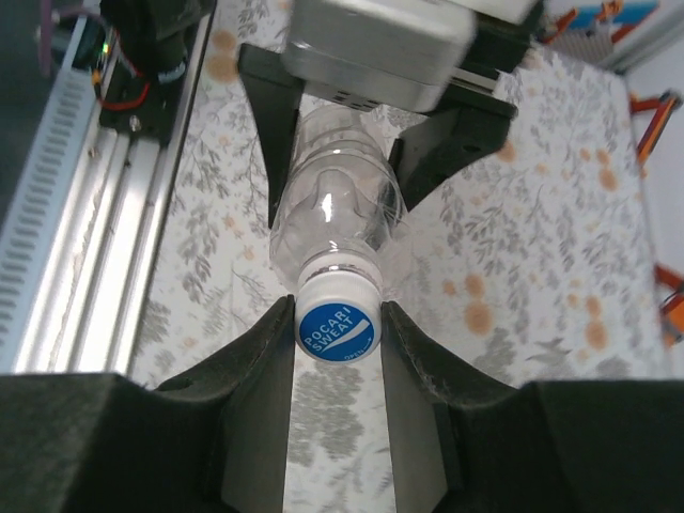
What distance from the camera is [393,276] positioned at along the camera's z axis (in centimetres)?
18.6

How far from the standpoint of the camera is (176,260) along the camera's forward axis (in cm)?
42.6

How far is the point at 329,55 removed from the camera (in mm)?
100

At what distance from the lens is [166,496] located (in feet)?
0.16

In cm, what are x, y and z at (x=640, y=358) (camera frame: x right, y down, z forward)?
(42.7, 14.9, 59.9)

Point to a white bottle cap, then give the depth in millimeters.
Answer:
(338, 326), 137 millimeters

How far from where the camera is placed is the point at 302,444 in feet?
1.37

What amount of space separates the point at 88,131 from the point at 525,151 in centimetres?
57.6

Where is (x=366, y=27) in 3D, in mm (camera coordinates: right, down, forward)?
(5, -51, 93)

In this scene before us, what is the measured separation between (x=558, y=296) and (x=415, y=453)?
57.4cm

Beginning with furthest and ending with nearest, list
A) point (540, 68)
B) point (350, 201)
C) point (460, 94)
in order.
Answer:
1. point (540, 68)
2. point (350, 201)
3. point (460, 94)

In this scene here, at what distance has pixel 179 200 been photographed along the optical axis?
17.46 inches

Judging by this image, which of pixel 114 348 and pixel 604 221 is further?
pixel 604 221

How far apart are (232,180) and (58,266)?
189 mm

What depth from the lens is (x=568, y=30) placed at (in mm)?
764

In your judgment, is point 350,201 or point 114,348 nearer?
point 350,201

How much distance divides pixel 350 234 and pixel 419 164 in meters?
0.05

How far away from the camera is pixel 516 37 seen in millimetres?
96
